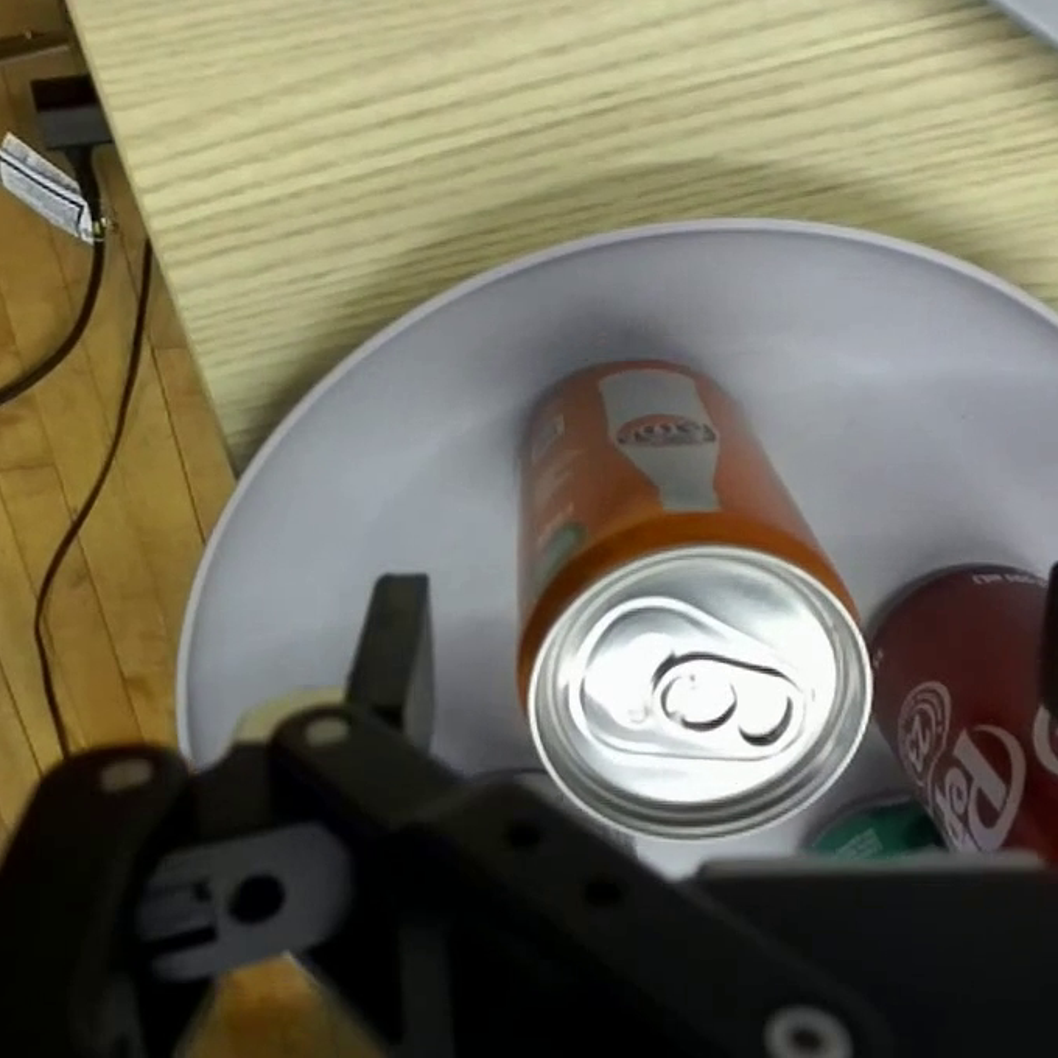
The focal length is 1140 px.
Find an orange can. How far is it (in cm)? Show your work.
Location: (696, 674)
Edges: (520, 599), (848, 599)
Apparent size = 848 − 520 = 328 px
Actual size ≈ 5.0 cm
Distance from the camera = focal length × actual size / apparent size = 1140 × 5.0 / 328 = 17.4 cm
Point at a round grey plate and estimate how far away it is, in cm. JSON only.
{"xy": [966, 441], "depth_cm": 27.0}
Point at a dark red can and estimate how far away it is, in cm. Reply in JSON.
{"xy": [1015, 791], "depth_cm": 22.0}
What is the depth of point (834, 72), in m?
0.239
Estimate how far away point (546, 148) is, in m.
0.244
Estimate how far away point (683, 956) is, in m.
0.078
